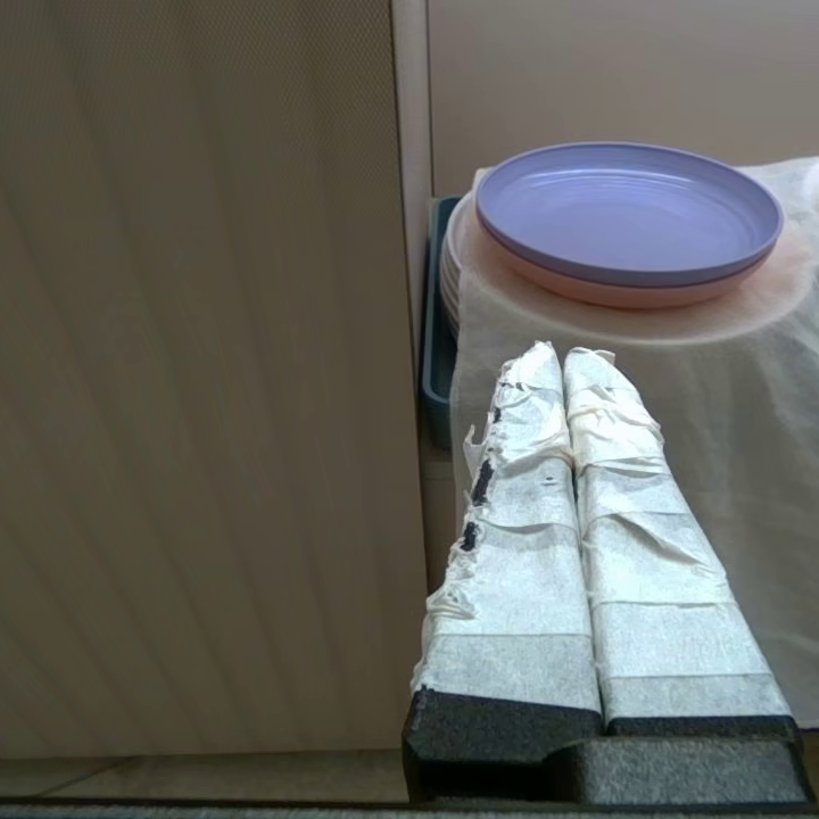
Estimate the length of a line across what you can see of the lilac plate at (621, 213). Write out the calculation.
True span ≈ 19.8 cm
Edge pixels: (477, 203), (782, 226)
Apparent span = √((782 − 477)² + (226 − 203)²) = 306 px
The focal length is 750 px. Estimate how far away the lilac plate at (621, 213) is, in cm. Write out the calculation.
Depth = focal length × true span ÷ apparent span = 750 × 19.8 ÷ 306 = 48.5 cm
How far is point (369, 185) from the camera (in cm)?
30.8
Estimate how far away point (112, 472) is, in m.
0.423
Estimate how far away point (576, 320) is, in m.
0.433
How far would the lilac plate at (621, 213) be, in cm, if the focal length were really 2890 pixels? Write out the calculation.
Depth = focal length × true span ÷ apparent span = 2890 × 19.8 ÷ 306 = 187.0 cm
